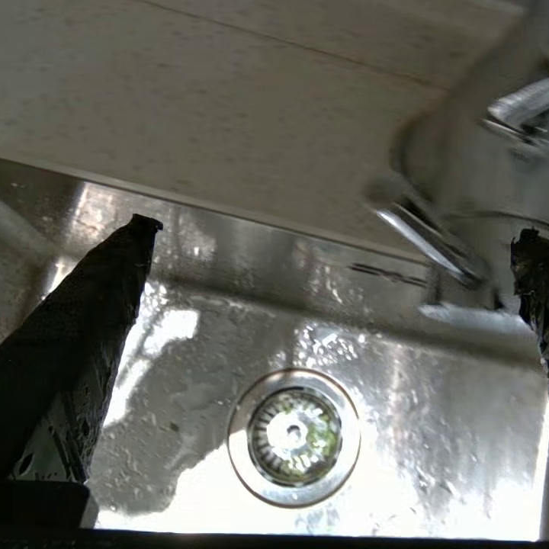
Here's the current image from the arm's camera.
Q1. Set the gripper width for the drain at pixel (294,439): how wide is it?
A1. It's about 11.8 cm across.

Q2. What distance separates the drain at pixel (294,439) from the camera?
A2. 44.7 cm from the camera.

